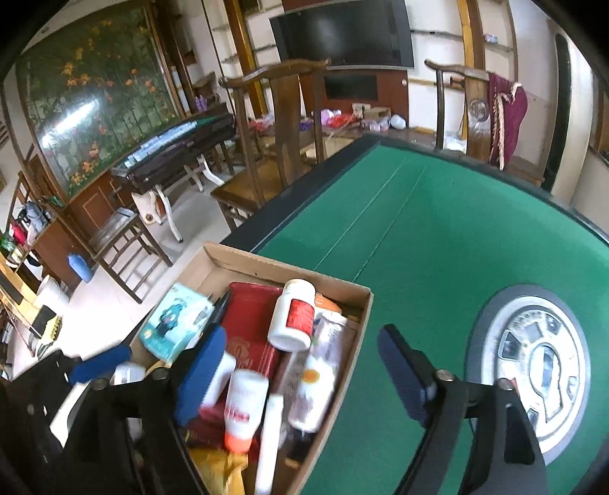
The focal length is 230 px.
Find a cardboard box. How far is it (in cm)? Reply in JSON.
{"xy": [266, 264], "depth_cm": 23.7}
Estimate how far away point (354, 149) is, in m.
0.48
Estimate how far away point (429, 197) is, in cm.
33.1
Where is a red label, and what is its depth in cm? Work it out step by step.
Position in the image: (293, 316)
Edge pixels: (298, 330), (305, 301)
Size in the image = sqrt((305 - 298)^2 + (330 - 301)^2) = 30 px
True size: about 2.4 cm
Depth = focal length * true size / size in the image = 230 * 2.4 / 30 = 18.4 cm
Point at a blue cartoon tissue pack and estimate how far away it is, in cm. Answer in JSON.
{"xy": [175, 324], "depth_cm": 18.9}
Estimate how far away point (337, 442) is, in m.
0.15
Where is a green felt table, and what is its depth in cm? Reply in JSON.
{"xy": [437, 228], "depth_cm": 28.4}
